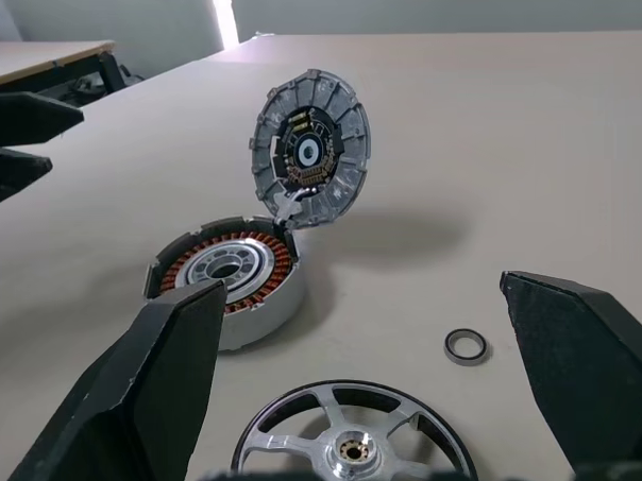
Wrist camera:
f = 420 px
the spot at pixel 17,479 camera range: 5 centimetres
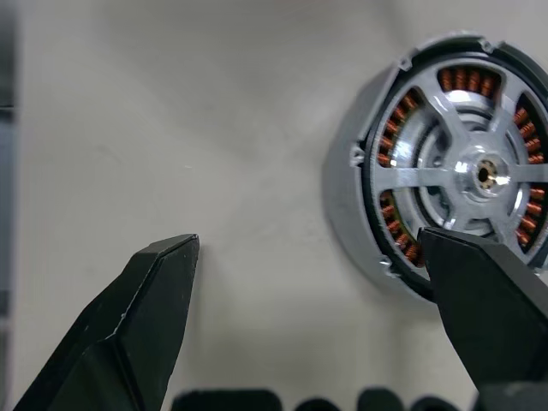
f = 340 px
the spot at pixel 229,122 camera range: 12 centimetres
